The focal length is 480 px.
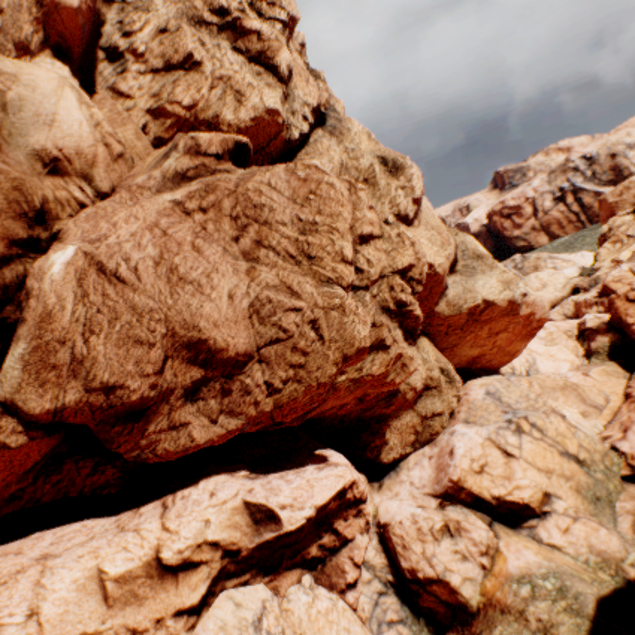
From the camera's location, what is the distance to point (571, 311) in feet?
120

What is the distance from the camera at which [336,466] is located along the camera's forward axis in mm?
16411

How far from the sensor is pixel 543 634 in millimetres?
13994

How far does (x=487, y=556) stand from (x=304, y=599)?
21.6 ft

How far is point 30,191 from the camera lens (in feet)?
41.5

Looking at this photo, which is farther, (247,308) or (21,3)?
(21,3)

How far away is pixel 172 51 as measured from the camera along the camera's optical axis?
18223 millimetres

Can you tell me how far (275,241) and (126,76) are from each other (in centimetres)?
978

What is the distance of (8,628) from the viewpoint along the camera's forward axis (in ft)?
31.4

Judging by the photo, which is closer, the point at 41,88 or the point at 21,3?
the point at 41,88

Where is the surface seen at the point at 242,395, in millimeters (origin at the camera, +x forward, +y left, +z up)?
(13885, 2225, -2303)

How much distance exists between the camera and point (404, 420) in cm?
2103

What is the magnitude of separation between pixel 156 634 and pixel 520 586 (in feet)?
36.6

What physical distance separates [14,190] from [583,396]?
2617 centimetres

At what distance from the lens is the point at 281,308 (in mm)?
13606

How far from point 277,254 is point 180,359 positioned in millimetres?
4223

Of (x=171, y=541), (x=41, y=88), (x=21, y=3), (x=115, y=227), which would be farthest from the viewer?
(x=21, y=3)

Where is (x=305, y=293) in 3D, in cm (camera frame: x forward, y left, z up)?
(1394, 38, 67)

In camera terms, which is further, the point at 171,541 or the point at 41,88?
the point at 41,88

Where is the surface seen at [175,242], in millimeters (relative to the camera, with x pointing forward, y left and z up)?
(13201, 3977, 2057)

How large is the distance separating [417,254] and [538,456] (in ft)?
30.1

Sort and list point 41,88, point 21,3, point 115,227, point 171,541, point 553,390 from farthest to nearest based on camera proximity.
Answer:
point 553,390, point 21,3, point 41,88, point 115,227, point 171,541

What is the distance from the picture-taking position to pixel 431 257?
19.5 meters
